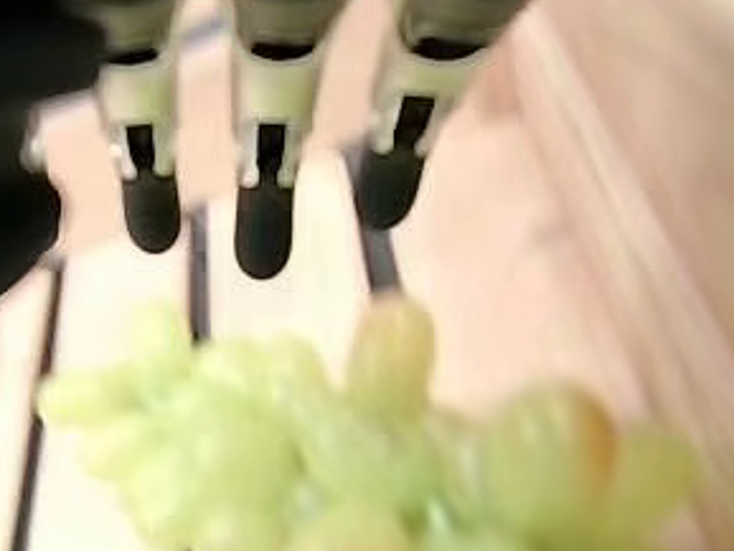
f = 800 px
Check whether the distance from the camera to the point at (468, 478) is below 7 cm. No
Which is the closer of the two, the point at (293, 377) or the point at (615, 443)? Reply in plain English. That would be the point at (615, 443).
Estimate the distance between the camera and the point at (16, 300). Reply in plain English. I'd say 31.7 cm.
Please give distance of the point at (468, 478) from the point at (593, 397). Reply in plain English. ~2.9 cm
What's the camera's distance to the point at (191, 537)? Reply in plain English. The depth is 19.3 cm.
How far into the scene is the point at (410, 491), counting from the camera? Reply in plain English. Around 17.0 cm.
How far back from the lens is the point at (593, 397)? Reply in plain English. Somewhere near 17.5 cm.
What is the true 3D distance from the point at (191, 537) to the point at (410, 491)? Reply in plain English. They're about 6.1 cm apart.
